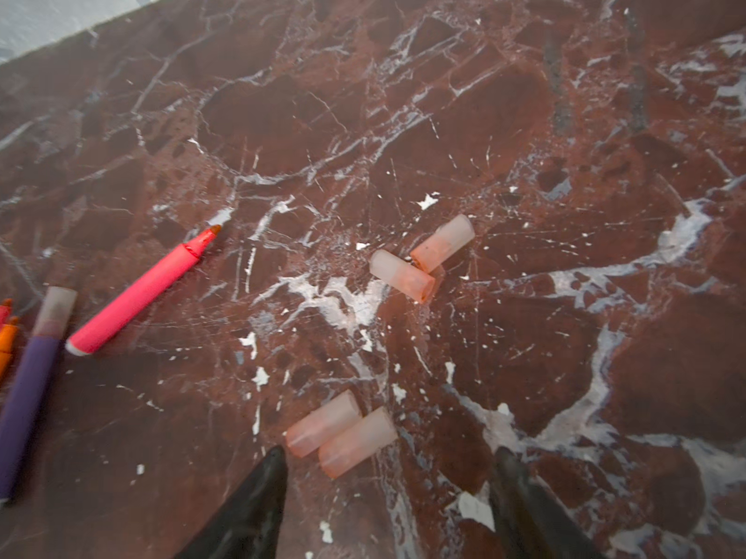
Operator: Toward the red-pink pen located at x=159, y=278: must the purple pen located at x=28, y=387 shift left or right in the frame?
Robot: right
Operator: State whether the translucent pen cap located at x=53, y=317 appears to the right or left of the fingertips in the image.
Robot: left
Operator: Is it more than 4.8 inches in a straight line from the gripper's fingertips to the short translucent pale-pink cap tube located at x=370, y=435? (yes/no)
Robot: no
Operator: which direction in depth does the red-pink pen located at x=159, y=278 travel to get to the short translucent pale-pink cap tube: farther from the camera or closer to it?
Robot: closer
Operator: With respect to the translucent pen cap located at x=53, y=317, where is the short translucent pale-pink cap tube in depth from the camera: closer or farther?
Robot: closer
Operator: Tell me whether the purple pen located at x=28, y=387 needs to go down or up in the image to reach the red-pink pen located at x=159, y=278.
Robot: up
